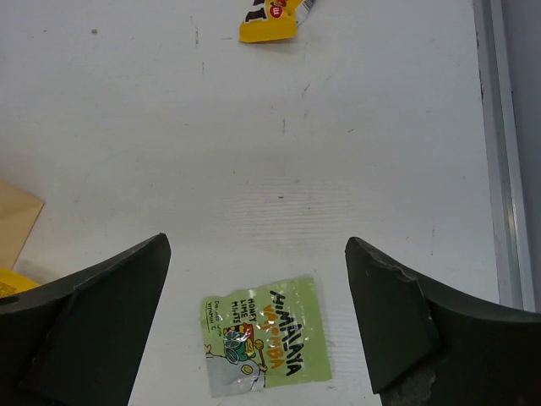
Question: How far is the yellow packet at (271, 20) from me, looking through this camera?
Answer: Roughly 11.9 inches.

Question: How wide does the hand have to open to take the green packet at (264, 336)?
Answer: The green packet at (264, 336): about 4.2 inches.

